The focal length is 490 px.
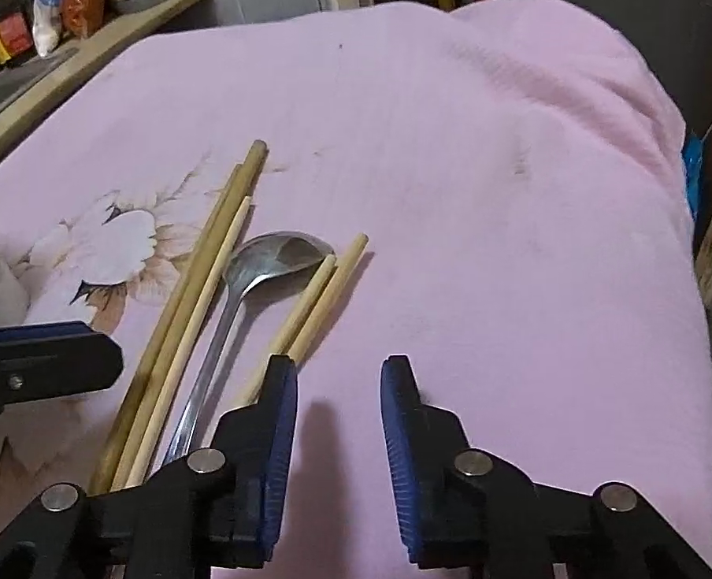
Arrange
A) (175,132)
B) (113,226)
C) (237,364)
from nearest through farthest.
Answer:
(237,364)
(113,226)
(175,132)

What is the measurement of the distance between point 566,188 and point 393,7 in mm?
243

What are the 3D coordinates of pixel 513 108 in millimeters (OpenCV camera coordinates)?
(81, -91, 226)

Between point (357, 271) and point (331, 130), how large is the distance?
0.11 meters

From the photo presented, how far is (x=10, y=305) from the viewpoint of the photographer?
0.20 meters

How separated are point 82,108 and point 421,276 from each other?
0.35 metres

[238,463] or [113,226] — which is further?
[113,226]

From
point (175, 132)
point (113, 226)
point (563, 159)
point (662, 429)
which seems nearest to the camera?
point (662, 429)

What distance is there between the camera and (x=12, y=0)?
56.2 cm

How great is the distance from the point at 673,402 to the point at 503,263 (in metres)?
0.08

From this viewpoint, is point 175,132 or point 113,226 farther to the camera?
point 175,132

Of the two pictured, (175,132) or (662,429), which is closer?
(662,429)

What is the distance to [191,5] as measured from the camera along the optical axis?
68.3 cm

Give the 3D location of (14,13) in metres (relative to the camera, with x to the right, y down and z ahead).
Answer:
(-0.578, -0.454, 0.567)

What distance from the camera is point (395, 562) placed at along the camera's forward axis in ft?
0.36

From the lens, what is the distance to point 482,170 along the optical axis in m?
0.20

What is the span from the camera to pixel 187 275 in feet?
0.64

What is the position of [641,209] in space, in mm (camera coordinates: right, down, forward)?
(116, -29, 170)

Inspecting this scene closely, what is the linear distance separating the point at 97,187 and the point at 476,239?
0.23m

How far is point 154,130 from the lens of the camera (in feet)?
0.95

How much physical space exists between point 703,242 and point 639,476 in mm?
1001

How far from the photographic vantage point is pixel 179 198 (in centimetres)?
23.5

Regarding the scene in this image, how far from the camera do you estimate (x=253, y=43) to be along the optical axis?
1.168 feet
